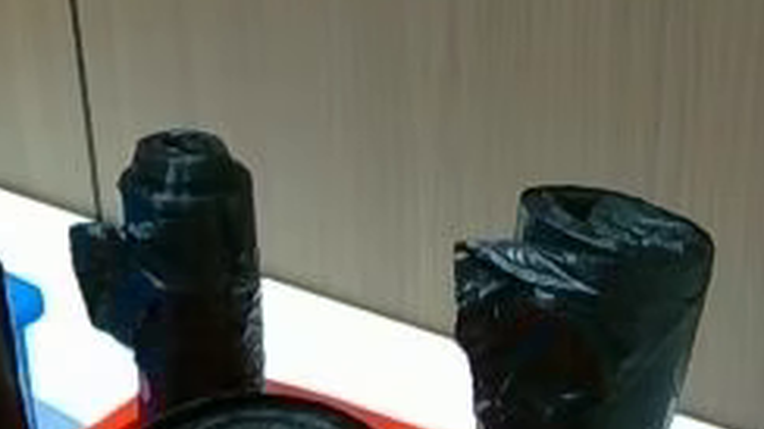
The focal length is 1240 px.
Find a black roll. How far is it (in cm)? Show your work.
Location: (164, 273)
Opposite edges: (84, 294), (254, 249)
Apparent size = √((254 − 84)² + (294 − 249)²) = 176 px
Physical size ≈ 5.2 cm
Depth = focal length × physical size ÷ apparent size = 1240 × 5.2 ÷ 176 = 36.6 cm
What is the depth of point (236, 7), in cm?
59.7
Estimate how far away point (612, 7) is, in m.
0.47
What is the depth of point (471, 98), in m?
0.52
